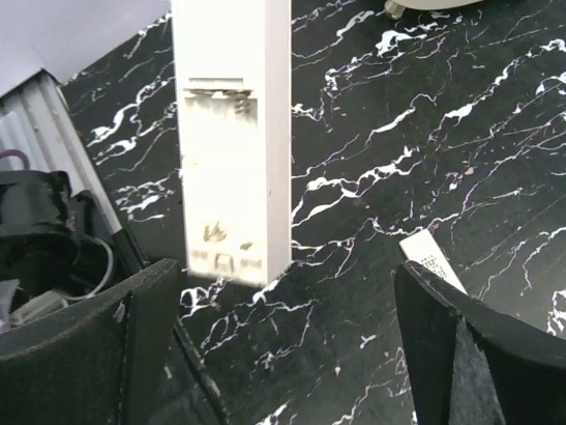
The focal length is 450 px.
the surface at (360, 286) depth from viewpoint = 40 cm
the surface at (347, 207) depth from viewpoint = 43 cm
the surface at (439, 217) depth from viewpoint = 40 cm
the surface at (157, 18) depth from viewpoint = 62 cm
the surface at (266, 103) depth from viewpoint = 13 cm
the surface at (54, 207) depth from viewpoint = 38 cm
